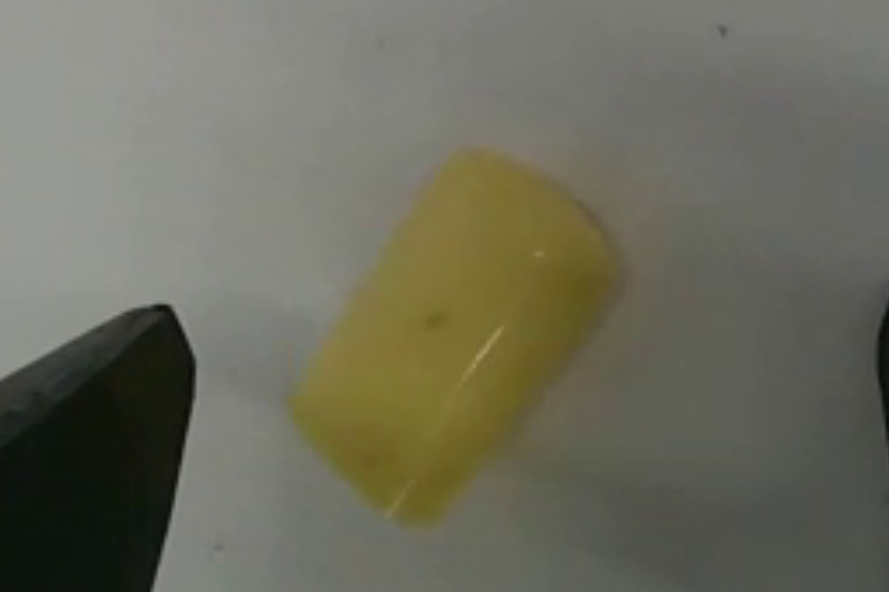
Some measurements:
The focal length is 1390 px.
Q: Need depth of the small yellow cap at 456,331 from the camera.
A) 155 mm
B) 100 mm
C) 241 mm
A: A
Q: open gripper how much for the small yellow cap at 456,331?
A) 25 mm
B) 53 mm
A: A
